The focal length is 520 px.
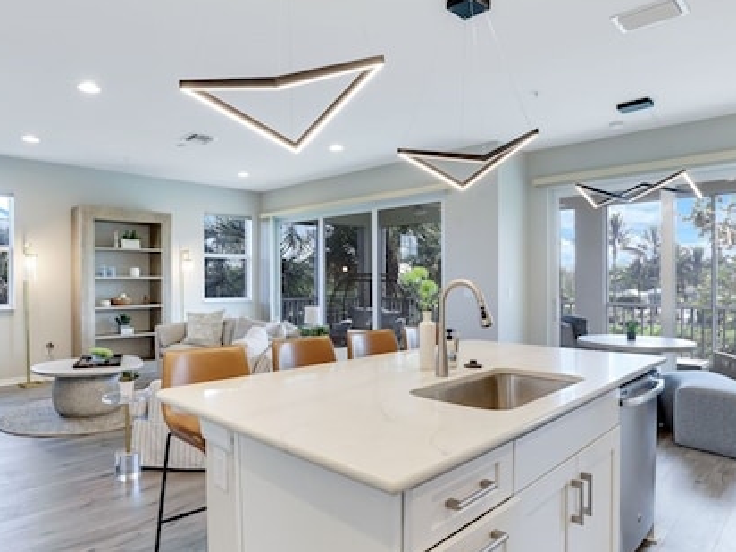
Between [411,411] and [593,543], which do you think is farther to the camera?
[593,543]

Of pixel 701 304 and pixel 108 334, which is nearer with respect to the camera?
pixel 701 304

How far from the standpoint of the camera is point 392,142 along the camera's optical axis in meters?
5.91

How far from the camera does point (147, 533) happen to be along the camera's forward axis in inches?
104

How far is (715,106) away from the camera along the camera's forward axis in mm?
4769

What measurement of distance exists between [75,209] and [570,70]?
19.8 ft

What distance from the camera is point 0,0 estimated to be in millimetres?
2789

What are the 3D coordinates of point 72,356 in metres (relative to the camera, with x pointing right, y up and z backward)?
(-3.89, -1.06, -6.73)

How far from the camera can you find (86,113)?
185 inches

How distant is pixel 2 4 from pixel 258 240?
623 cm

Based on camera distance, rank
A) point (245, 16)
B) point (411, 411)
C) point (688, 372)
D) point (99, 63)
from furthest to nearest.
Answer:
point (688, 372) > point (99, 63) > point (245, 16) > point (411, 411)

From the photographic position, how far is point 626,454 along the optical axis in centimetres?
226

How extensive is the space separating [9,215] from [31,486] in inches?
178

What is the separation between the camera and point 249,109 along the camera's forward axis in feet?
15.2

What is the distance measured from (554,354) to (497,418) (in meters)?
1.52

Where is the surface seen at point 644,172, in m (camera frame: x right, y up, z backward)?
(2.83, 1.06, -5.49)

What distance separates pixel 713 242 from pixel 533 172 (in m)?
1.99

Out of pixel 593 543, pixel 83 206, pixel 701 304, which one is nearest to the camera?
pixel 593 543

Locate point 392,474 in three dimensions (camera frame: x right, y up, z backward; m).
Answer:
(0.05, -0.42, -1.10)

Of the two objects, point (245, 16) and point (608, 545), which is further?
point (245, 16)

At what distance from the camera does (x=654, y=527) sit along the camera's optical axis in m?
2.76

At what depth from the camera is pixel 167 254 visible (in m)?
7.46

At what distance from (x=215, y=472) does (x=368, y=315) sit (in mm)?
5988
